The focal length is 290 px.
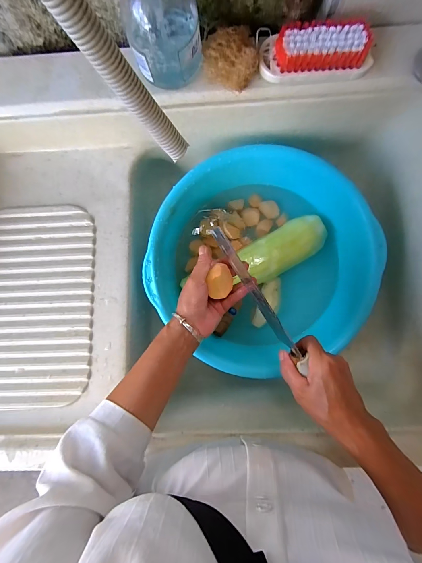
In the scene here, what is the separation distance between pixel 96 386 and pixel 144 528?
0.277 metres

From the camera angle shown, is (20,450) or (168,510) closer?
(168,510)

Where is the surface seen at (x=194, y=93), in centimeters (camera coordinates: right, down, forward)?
(-2.2, -25.3, 38.7)

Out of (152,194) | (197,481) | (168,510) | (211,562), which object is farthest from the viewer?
(152,194)

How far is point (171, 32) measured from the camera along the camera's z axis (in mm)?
306

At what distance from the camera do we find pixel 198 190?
506 millimetres

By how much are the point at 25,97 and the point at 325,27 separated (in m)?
0.404

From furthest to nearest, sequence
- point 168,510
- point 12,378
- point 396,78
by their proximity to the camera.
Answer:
point 12,378
point 396,78
point 168,510

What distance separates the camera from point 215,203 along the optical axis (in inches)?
21.48

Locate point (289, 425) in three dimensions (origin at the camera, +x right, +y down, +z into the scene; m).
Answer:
(0.110, 0.202, 0.402)

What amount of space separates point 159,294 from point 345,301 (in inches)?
12.45

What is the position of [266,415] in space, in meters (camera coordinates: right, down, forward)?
(0.083, 0.199, 0.426)

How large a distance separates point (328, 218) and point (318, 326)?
19.6 cm

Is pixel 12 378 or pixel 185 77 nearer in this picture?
pixel 185 77

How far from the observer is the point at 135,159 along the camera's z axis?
489 mm

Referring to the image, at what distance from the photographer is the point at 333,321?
1.617ft

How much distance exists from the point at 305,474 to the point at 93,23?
383 millimetres

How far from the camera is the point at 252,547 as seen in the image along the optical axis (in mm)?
200

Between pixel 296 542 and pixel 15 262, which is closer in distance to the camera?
pixel 296 542

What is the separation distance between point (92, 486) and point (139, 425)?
6.8cm

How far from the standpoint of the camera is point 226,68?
35.6 centimetres

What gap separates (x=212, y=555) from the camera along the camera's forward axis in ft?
0.603

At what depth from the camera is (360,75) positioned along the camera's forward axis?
0.372 m
